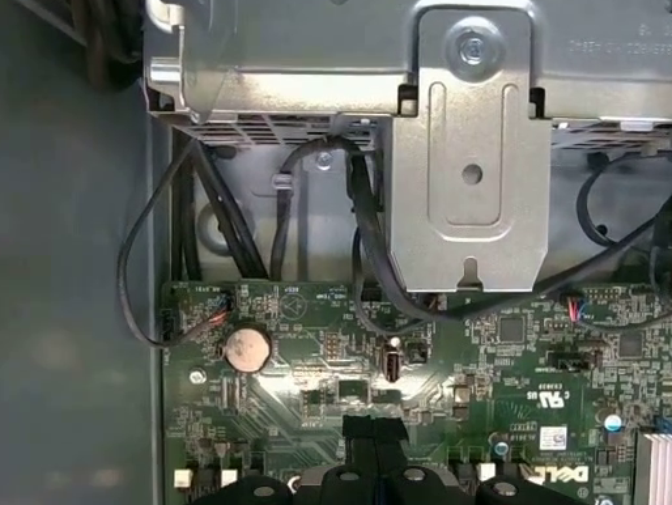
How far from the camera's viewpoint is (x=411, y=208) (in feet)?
0.511

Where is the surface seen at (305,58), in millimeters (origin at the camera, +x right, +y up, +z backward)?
(-9, 58, -152)

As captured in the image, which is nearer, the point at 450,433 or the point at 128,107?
the point at 128,107

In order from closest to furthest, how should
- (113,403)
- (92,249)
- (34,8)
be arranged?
(34,8), (92,249), (113,403)

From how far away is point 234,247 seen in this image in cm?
24.8

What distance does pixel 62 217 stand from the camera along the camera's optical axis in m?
0.151

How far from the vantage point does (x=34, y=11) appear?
5.21 inches

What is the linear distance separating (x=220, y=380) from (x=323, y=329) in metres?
0.054

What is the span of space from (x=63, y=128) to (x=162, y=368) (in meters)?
0.132

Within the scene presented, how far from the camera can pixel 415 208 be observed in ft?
0.511

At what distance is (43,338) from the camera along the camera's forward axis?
14.1 cm

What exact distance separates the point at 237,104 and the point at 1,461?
10.9cm

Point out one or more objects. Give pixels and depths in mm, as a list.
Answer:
- coin battery [246, 347]: 237 mm

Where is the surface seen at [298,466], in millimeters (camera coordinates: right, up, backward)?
(-18, -102, -249)

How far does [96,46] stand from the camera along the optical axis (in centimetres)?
14.9

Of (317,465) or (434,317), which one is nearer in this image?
(434,317)

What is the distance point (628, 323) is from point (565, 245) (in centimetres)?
4.7

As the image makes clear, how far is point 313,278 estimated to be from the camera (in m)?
0.255
